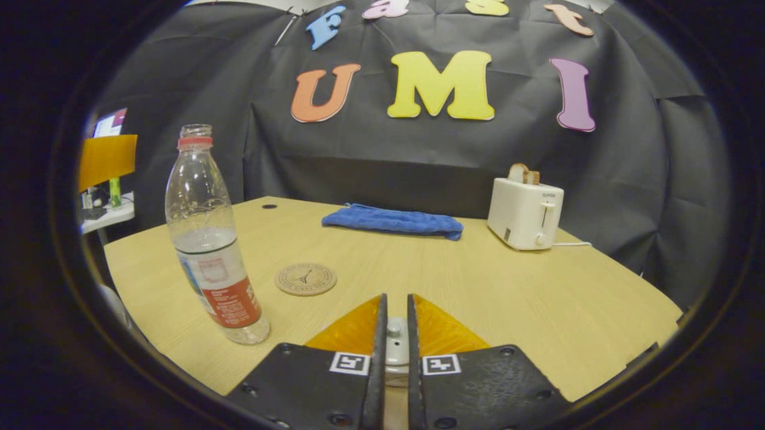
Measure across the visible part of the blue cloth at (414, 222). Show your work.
Real size ≈ 34.3 cm
Endpoints: (331, 213), (462, 228)
Size in pixels = sqrt((462 - 331)^2 + (228 - 213)^2) = 132 px
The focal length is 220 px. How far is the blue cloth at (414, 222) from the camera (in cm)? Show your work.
Depth = focal length * real size / size in pixels = 220 * 34.3 / 132 = 57.2 cm
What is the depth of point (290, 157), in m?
0.918
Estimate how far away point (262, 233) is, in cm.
45.5
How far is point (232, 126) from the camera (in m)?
0.909
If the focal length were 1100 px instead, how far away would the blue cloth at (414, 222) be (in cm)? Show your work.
Depth = focal length * real size / size in pixels = 1100 * 34.3 / 132 = 285.8 cm
